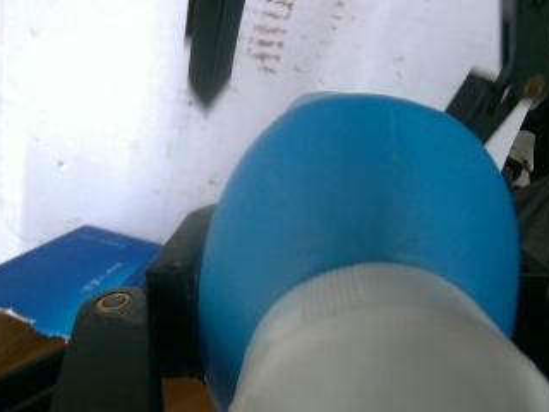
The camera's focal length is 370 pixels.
the spot at (x=235, y=107) depth (from camera)	35 cm.
shallower of the spot at (x=525, y=229) and the spot at (x=146, y=311)	The spot at (x=146, y=311).
the spot at (x=441, y=133) distance to camera	8 cm.
